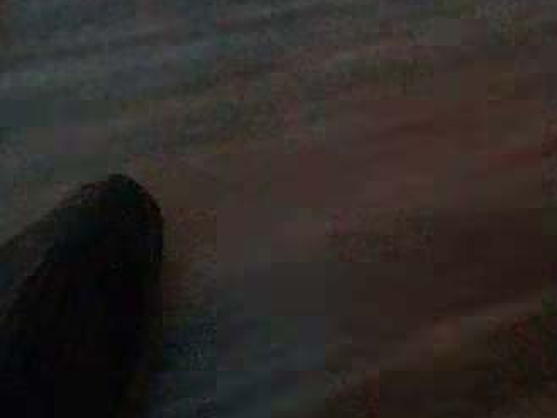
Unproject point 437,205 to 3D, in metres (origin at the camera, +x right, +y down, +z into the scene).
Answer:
(0.025, -0.001, 0.105)

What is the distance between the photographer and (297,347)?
0.092m

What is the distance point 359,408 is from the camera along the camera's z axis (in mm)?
85

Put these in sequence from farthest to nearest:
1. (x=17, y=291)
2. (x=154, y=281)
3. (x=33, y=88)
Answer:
1. (x=33, y=88)
2. (x=154, y=281)
3. (x=17, y=291)

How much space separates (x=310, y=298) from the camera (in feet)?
0.316

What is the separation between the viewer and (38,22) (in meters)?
0.139

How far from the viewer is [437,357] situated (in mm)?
90

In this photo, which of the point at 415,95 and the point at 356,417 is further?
the point at 415,95

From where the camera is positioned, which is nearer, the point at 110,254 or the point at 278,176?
the point at 110,254

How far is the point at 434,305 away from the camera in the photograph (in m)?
0.095

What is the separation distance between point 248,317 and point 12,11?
0.088 metres

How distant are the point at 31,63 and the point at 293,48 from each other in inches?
1.93

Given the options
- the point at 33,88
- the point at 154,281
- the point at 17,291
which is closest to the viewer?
the point at 17,291

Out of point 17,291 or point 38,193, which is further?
point 38,193

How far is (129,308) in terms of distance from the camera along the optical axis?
0.289 feet

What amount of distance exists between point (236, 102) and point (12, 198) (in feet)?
0.130

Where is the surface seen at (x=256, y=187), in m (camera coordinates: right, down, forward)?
(-0.003, -0.004, 0.109)

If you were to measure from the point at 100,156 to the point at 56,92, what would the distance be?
19 millimetres

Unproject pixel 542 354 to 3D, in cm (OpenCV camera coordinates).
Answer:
(3.5, 1.9, 9.0)

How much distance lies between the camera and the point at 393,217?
10.4cm

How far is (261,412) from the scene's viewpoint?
0.280ft

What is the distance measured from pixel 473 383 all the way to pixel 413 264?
0.74 inches

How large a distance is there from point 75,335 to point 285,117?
0.057m
